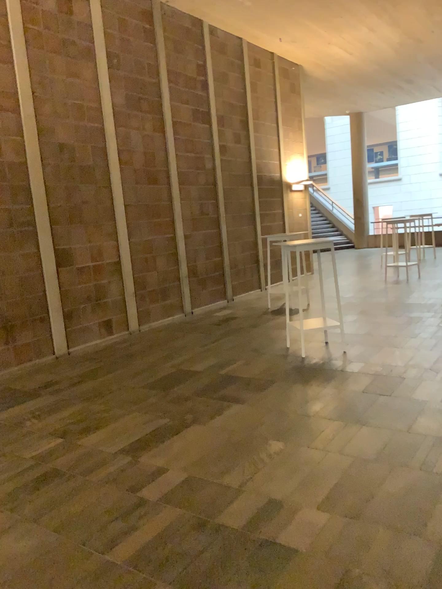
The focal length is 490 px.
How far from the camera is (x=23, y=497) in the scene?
110 inches

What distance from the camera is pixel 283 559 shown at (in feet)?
6.91

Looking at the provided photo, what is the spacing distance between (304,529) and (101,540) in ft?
3.15

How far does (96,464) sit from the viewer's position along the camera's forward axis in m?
3.11

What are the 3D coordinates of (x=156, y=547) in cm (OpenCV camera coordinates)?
(-30, 117, 226)

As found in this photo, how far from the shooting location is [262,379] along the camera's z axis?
4453 mm

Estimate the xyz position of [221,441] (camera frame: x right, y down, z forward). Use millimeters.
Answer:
(-6, 991, 3275)

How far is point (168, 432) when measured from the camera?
3500 mm

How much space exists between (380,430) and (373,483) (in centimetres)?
68

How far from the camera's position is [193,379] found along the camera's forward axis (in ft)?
15.1

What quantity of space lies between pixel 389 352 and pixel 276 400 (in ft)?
5.10

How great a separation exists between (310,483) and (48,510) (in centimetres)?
142

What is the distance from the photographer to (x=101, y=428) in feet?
12.1

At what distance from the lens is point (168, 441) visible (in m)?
3.35

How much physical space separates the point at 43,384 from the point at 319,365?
2.66m

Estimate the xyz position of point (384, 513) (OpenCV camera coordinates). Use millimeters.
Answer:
(782, 1060, 2369)

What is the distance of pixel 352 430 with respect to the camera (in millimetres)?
3283
